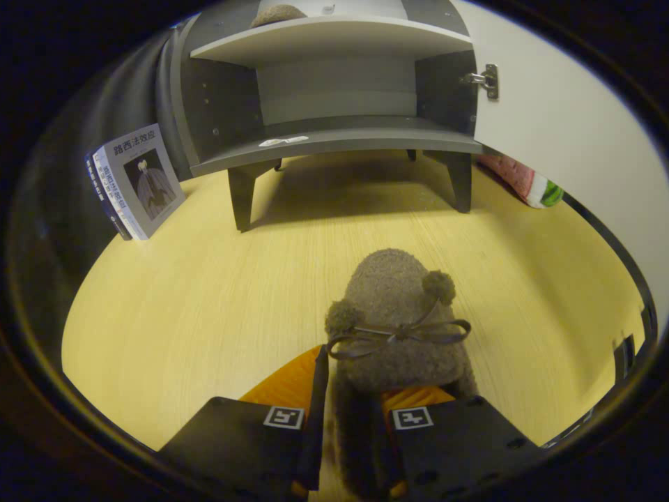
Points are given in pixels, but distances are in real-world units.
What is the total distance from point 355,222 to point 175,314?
0.277 m

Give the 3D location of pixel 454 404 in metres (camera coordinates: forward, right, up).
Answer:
(0.061, 0.046, -0.069)

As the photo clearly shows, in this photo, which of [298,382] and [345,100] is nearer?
[298,382]

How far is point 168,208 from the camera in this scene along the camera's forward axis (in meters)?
0.407

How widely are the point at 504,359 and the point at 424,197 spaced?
0.990ft

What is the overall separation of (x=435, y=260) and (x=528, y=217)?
0.234m

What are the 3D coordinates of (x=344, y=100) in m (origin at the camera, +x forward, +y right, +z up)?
(0.385, 0.013, 0.367)

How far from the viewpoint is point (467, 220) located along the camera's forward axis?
29.5 cm

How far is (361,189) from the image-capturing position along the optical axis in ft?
1.275

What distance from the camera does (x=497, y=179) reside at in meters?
0.395

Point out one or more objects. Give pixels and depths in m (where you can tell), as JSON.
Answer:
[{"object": "small white sticker", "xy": [278, 141], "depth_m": 0.237}, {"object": "shoe cabinet", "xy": [334, 135], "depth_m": 0.234}, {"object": "light wooden tabletop", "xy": [180, 300], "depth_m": 0.232}, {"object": "fuzzy brown slipper", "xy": [398, 307]}]

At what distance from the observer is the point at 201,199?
442mm

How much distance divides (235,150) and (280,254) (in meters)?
0.164

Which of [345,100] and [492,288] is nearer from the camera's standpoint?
[492,288]

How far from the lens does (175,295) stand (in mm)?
239

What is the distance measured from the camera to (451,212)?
315 mm

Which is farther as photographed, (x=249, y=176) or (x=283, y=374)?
(x=249, y=176)

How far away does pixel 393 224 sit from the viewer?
306 millimetres
